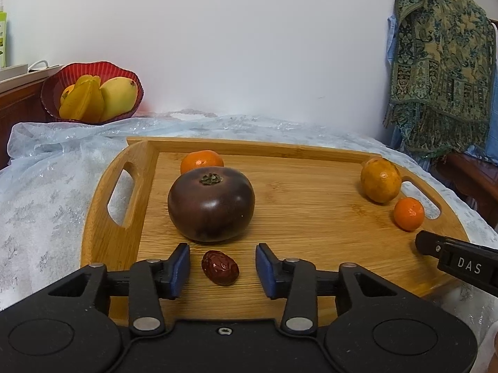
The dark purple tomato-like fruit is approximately 0.063 metres in width.
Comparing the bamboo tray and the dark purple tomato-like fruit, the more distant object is the bamboo tray.
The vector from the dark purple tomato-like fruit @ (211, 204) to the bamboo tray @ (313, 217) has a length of 0.112 metres.
